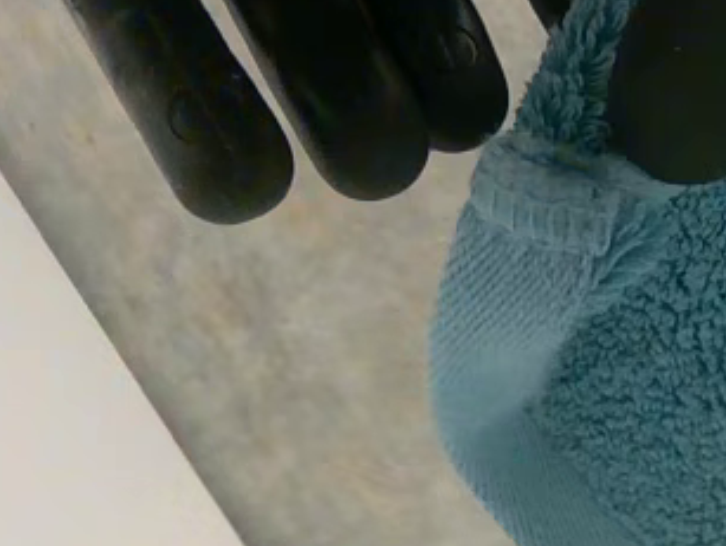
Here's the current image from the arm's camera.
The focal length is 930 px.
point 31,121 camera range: 72.4 cm
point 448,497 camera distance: 71.2 cm
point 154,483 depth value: 66.2 cm
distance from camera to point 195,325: 72.4 cm
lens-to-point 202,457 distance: 73.0 cm
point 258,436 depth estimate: 72.6 cm
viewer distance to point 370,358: 70.9 cm
